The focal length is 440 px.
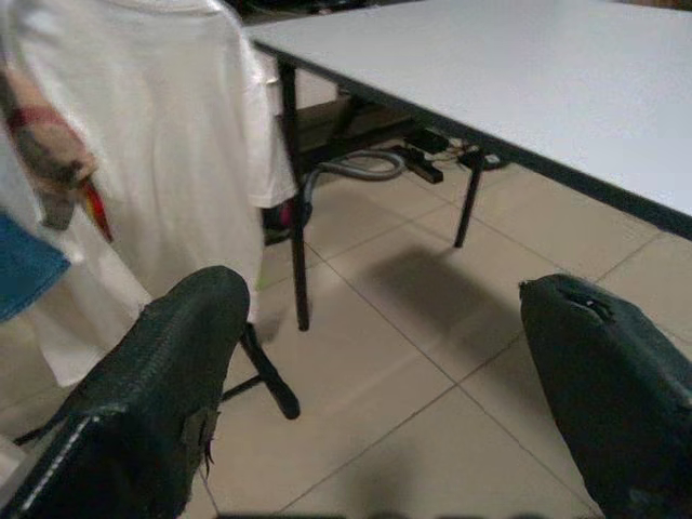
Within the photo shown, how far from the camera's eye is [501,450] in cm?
86.5

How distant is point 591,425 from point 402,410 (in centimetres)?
91.0

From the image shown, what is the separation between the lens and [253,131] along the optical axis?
59.6cm

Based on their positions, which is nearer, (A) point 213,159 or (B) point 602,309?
(B) point 602,309

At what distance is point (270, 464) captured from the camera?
0.856 meters

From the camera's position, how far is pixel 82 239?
54.0cm

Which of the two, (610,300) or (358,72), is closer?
(610,300)

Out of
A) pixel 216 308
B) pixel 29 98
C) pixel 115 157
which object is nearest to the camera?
pixel 216 308

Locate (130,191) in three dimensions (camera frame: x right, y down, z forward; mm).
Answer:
(-315, -98, 630)

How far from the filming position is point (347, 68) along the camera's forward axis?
53.3cm

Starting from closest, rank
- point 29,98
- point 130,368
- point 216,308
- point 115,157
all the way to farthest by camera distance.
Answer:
point 130,368
point 216,308
point 29,98
point 115,157

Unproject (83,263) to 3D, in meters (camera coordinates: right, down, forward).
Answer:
(-0.329, 0.004, 0.542)

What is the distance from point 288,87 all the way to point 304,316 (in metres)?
0.579

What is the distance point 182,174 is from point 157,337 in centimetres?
63.2

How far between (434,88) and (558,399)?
43.6cm

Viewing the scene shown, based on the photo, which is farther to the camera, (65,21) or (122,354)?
(65,21)

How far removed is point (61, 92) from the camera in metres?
0.544

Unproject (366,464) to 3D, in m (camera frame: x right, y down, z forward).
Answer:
(0.033, 0.397, 0.853)

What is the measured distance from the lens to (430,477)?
32.69 inches

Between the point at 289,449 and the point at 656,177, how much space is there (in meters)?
0.793

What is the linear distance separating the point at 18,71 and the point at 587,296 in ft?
1.994

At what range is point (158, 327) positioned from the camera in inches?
2.79

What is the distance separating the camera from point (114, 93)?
580 millimetres
